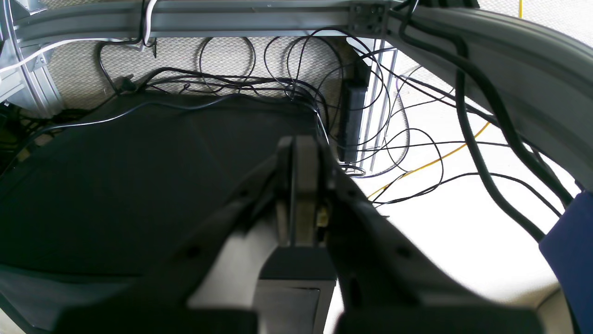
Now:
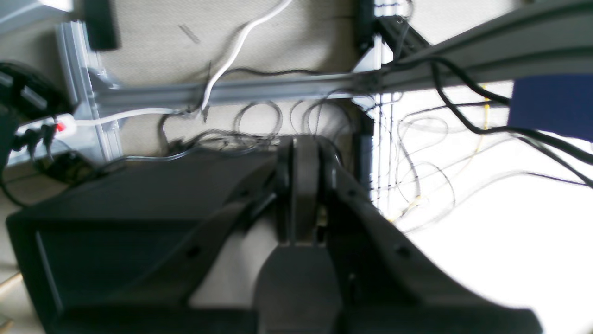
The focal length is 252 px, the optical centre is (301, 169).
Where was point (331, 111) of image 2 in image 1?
[318, 49]
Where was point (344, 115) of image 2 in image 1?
[333, 56]
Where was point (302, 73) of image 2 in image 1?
out of view
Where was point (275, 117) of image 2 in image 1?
[246, 54]
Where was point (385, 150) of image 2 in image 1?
[377, 109]
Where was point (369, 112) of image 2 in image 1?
[366, 58]
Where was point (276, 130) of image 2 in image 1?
[248, 71]
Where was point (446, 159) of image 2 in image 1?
[446, 122]
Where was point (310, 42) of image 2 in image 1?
out of view
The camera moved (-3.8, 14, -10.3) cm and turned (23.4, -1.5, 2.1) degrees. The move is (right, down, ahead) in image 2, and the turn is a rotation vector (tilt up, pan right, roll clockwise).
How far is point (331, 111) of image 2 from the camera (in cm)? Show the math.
Same point in image 1: (318, 49)
Lens distortion: small
Corrected for the turn = (318, 49) rotated by (-23.4, 1.5, -2.1) degrees = (321, 159)
Shift in y = 159 - 111 = 48 px
Pixels from centre = 159 - 169 = -10 px
Depth = (focal length · move down - pixels from centre · move ahead) / shift = (252 · 14 - (-10) · (-10.3)) / 48 = (3528 - 103) / 48 = 3425 / 48 = 71.4 cm
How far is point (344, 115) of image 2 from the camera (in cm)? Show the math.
Same point in image 1: (333, 56)
Lens distortion: small
Corrected for the turn = (333, 56) rotated by (-23.4, 1.5, -2.1) degrees = (335, 164)
Shift in y = 164 - 115 = 49 px
Pixels from centre = 164 - 169 = -5 px
Depth = (focal length · move down - pixels from centre · move ahead) / shift = (252 · 14 - (-5) · (-10.3)) / 49 = (3528 - 51.5) / 49 = 3476.5 / 49 = 70.9 cm
